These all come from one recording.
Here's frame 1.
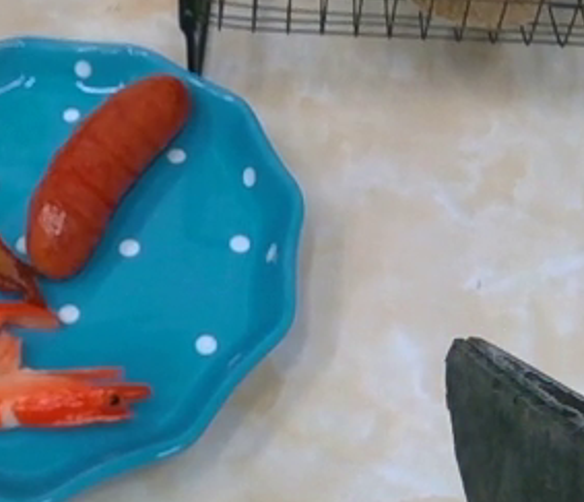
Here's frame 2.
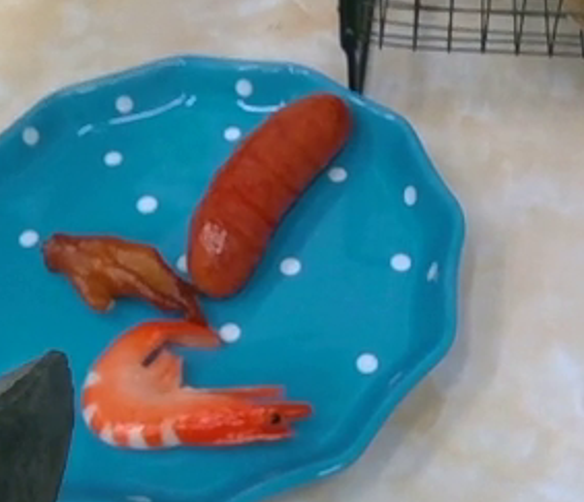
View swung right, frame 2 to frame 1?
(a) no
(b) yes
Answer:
b
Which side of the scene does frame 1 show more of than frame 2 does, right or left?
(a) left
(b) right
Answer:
b
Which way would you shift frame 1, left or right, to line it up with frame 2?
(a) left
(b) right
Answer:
b
